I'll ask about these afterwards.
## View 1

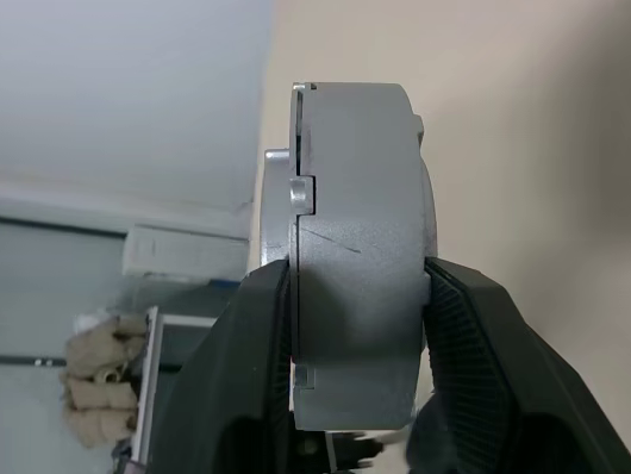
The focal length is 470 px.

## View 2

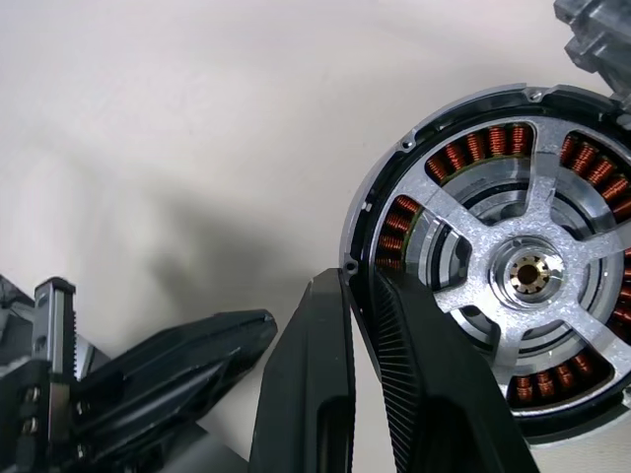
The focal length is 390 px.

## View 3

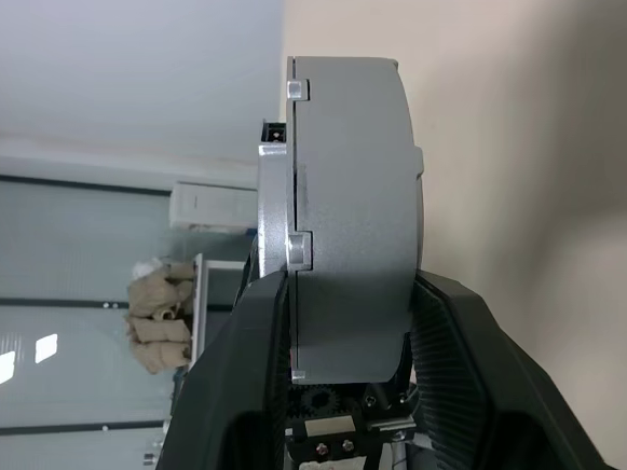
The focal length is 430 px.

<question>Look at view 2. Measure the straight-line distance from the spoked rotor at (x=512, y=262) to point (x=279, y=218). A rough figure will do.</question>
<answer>A straight line from the spoked rotor at (x=512, y=262) to point (x=279, y=218) would be 4 inches long.</answer>
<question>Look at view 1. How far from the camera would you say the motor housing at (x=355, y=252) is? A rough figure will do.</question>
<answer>The motor housing at (x=355, y=252) sits 3 inches from the camera.</answer>
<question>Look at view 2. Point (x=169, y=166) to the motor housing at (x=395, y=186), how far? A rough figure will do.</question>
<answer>The 3D distance between point (x=169, y=166) and the motor housing at (x=395, y=186) comes to 6 inches.</answer>
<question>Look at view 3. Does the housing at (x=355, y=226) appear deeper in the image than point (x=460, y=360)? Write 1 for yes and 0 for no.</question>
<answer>1</answer>
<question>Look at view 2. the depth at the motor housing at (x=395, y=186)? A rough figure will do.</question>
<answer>The distance between the lens and the motor housing at (x=395, y=186) is 4 inches.</answer>
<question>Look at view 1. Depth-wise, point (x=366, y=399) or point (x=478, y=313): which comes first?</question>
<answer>Looking at point (x=366, y=399) and point (x=478, y=313), the camera sits closer to point (x=478, y=313).</answer>
